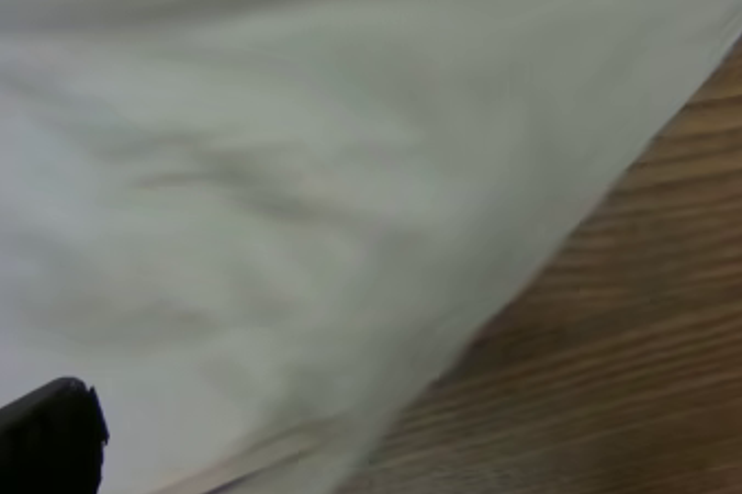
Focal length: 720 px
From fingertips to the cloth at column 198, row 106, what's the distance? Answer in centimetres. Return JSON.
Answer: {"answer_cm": 21.8}
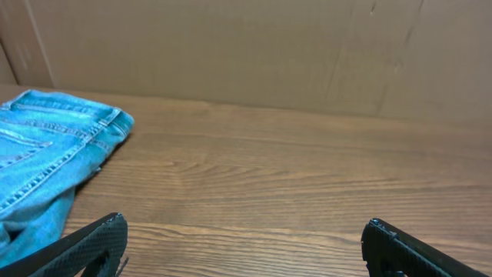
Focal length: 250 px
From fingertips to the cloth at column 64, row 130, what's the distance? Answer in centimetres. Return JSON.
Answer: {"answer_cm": 38.1}
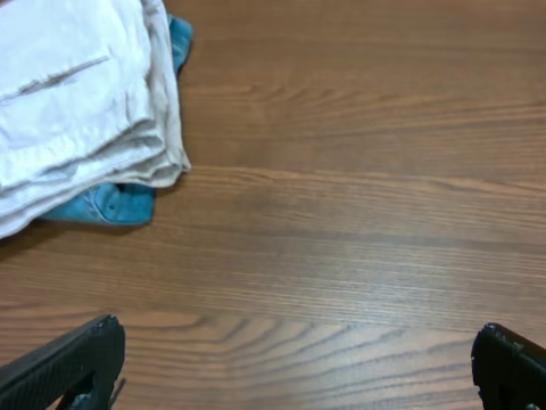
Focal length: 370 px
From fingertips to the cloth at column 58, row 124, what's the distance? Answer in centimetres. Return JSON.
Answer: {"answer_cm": 36.2}
